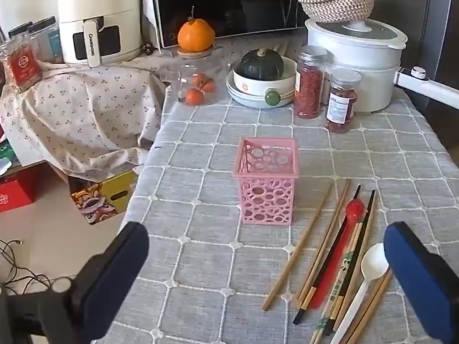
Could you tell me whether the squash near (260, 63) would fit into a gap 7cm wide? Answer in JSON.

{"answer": false}

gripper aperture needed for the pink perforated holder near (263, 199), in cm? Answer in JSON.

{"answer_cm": 6.7}

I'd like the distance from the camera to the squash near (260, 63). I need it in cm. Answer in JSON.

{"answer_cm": 59.2}

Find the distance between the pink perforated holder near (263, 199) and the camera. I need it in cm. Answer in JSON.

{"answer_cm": 35.1}

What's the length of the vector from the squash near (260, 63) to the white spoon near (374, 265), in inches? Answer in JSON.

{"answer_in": 18.0}

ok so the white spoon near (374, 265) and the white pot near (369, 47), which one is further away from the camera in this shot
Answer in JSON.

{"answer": "white pot"}

